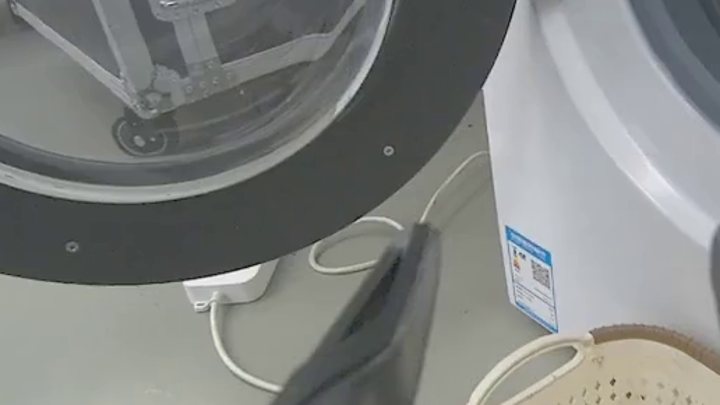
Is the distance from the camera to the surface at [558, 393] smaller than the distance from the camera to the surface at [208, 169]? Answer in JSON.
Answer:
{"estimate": false}
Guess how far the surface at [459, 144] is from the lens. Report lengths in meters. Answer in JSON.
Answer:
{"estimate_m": 1.140}
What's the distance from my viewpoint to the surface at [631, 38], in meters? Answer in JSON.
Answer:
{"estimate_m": 0.452}
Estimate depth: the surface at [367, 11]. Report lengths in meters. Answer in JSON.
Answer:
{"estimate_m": 0.390}
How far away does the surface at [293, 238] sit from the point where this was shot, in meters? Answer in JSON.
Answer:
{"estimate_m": 0.518}
